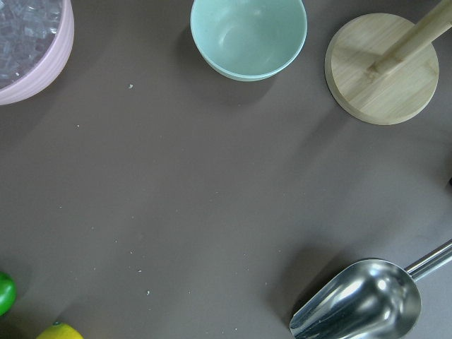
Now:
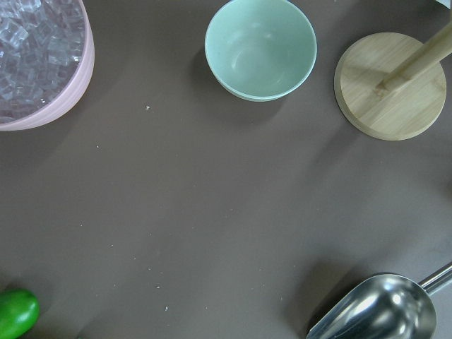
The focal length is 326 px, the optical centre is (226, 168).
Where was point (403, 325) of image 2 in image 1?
[388, 310]
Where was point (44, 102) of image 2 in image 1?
[18, 76]
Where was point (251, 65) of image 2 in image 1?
[239, 43]
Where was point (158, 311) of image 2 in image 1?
[140, 295]
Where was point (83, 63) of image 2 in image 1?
[60, 35]
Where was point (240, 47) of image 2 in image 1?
[228, 25]
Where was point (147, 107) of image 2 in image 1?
[131, 86]
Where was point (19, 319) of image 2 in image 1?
out of view
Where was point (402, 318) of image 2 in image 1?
[387, 303]
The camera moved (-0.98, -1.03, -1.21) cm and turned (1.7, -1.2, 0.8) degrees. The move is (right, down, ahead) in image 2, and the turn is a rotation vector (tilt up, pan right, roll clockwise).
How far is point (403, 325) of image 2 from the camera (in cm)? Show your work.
In image 1: (388, 310)
Lens distortion: small
With the camera's turn undone = (388, 310) rotated by (-1.7, 1.2, -0.8) degrees = (401, 321)
Shift in y = 321 - 325 = -4 px, too small to triangulate
Depth ≈ 37.6 cm
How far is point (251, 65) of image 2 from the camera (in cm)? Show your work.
In image 1: (239, 43)
Lens distortion: small
With the camera's turn undone = (239, 43) rotated by (-1.7, 1.2, -0.8) degrees = (244, 54)
Shift in y = 54 - 65 = -11 px
Pixels from centre = 54 - 168 = -114 px
Depth = (focal length × move down - pixels from centre × move ahead) / shift = (326 × (-1.03) - (-114) × (-1.21)) / (-11) = (-335.78 - 137.94) / (-11) = -473.72 / (-11) = 43.1 cm
